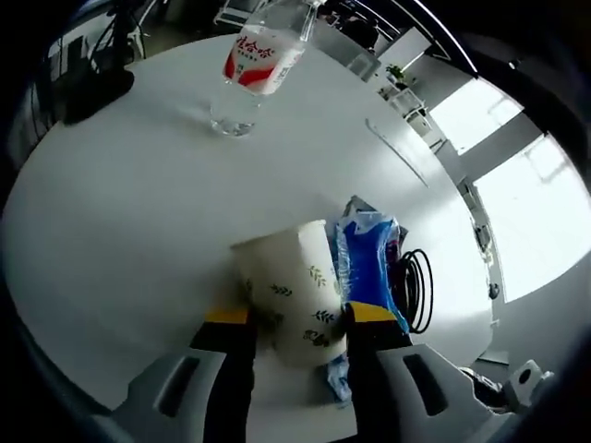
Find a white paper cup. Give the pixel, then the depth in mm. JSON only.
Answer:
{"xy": [297, 294], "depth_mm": 88}

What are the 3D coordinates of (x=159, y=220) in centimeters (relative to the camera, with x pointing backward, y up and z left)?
(-11.6, 0.0, 10.5)

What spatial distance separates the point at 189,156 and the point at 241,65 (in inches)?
3.56

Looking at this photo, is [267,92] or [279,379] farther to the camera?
[267,92]

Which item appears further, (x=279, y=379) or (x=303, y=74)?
(x=303, y=74)

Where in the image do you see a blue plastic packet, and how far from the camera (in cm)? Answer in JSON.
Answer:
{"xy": [367, 273], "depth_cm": 16.2}

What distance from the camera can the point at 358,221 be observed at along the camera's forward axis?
0.595 feet

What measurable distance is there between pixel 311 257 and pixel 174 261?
0.096 metres

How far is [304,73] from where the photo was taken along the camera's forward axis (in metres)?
0.376

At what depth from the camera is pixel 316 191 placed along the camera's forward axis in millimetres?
216

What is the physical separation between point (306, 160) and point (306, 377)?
229 mm

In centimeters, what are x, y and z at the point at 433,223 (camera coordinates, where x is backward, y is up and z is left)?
(-41.3, -1.1, -33.4)

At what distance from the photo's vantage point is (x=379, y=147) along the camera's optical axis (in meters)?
0.392

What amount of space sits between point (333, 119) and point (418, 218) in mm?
265

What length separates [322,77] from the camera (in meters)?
0.428

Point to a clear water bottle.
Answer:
[248, 71]

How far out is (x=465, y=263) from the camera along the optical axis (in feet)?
1.742

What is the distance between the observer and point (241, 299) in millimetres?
128

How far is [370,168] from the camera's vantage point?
1.047 feet

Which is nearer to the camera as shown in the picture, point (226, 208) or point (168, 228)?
point (168, 228)

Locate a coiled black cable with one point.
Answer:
[415,289]
